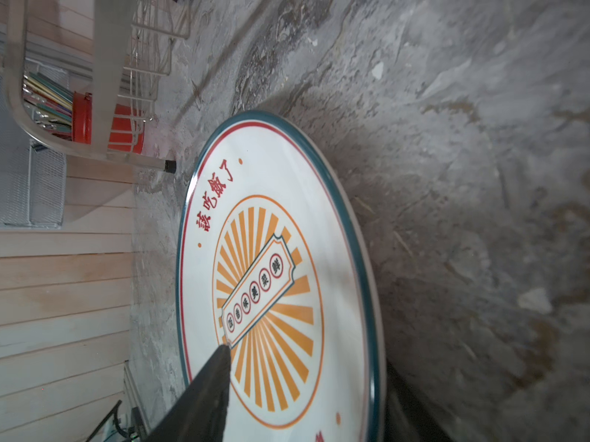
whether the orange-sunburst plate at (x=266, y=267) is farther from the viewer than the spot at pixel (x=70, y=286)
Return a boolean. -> false
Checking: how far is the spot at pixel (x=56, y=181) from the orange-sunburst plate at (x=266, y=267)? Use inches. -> 25.1 in
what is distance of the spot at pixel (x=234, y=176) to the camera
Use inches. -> 6.1 in
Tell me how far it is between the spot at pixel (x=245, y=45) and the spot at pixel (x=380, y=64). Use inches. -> 5.1 in
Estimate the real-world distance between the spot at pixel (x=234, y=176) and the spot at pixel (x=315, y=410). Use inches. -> 4.8 in
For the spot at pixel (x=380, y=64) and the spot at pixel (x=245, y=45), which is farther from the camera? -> the spot at pixel (x=245, y=45)
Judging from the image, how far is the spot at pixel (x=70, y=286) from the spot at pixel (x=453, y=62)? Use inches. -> 33.0 in
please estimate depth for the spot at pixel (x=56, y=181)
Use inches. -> 20.8 in
